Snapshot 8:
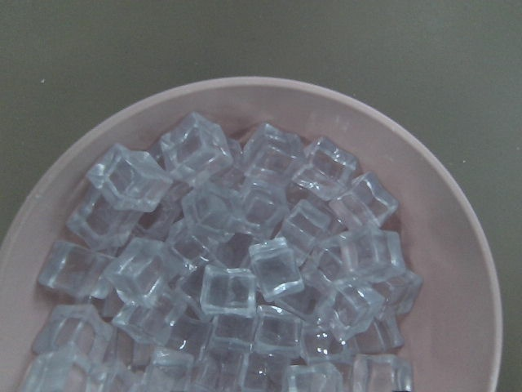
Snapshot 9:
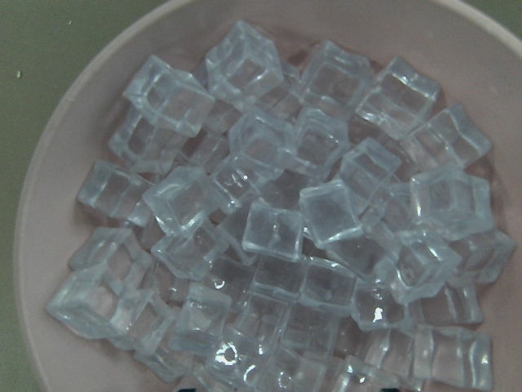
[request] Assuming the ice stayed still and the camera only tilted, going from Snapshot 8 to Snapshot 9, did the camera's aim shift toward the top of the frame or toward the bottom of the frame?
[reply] toward the bottom of the frame
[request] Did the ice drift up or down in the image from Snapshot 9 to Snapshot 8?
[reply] down
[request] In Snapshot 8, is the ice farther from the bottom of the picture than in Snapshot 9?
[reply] no
